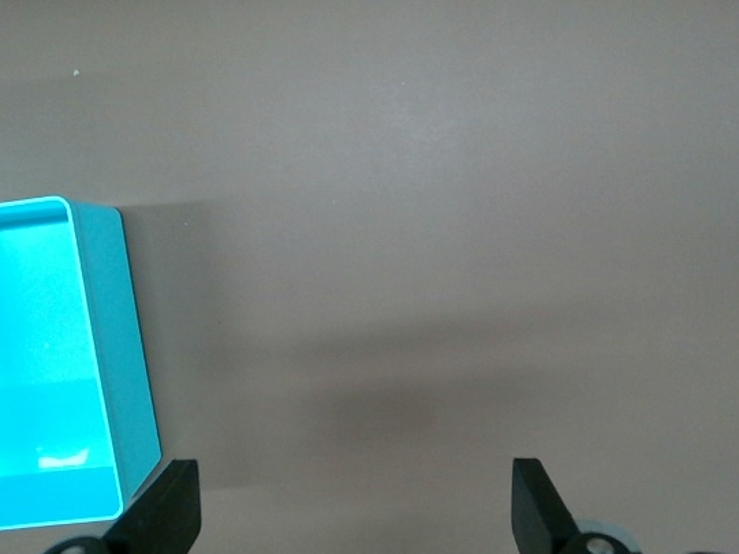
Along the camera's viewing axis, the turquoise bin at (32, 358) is 63 cm out.
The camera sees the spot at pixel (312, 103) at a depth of 57 cm.
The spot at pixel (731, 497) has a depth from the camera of 59 cm.
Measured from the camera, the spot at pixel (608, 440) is 59 cm away.
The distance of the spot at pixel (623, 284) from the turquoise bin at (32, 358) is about 68 cm.
